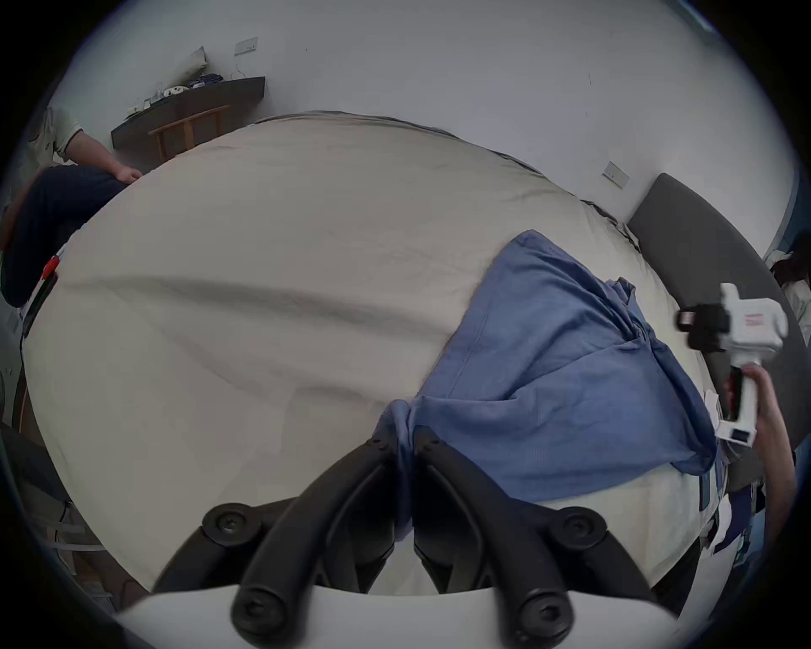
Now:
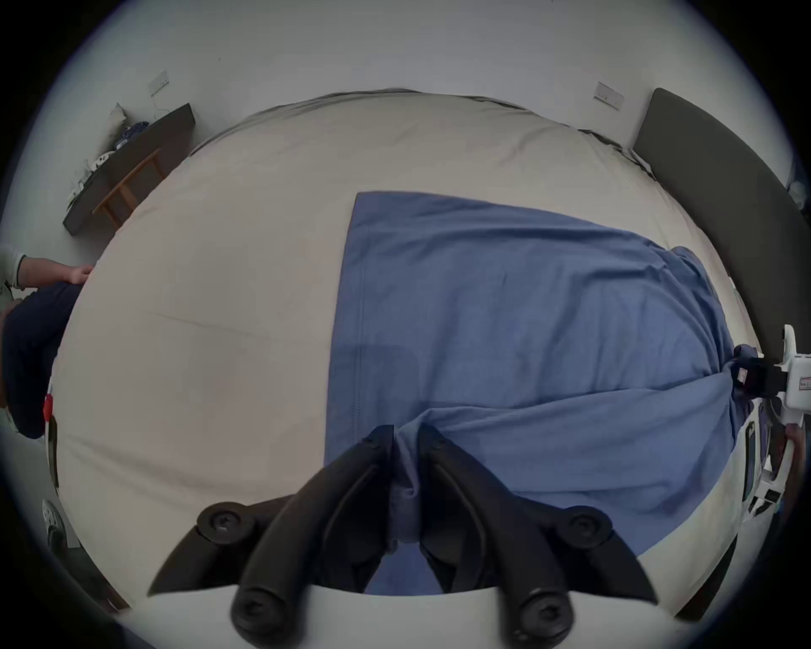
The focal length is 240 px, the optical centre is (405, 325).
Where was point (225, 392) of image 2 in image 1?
[311, 248]
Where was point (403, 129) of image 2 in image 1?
[442, 163]
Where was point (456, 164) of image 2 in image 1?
[474, 193]
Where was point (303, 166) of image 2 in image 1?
[370, 162]
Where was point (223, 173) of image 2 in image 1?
[300, 146]
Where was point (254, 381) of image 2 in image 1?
[335, 247]
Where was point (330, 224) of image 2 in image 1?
[391, 198]
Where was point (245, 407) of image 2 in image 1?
[326, 256]
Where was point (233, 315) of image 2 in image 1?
[323, 218]
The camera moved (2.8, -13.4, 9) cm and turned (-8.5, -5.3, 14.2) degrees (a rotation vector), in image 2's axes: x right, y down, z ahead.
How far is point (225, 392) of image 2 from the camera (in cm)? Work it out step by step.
Same point in image 1: (311, 248)
Lens distortion: too large to triangulate
Depth ≈ 13.1 cm
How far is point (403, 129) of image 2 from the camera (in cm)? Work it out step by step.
Same point in image 1: (442, 163)
Lens distortion: too large to triangulate
Depth ≈ 36.5 cm
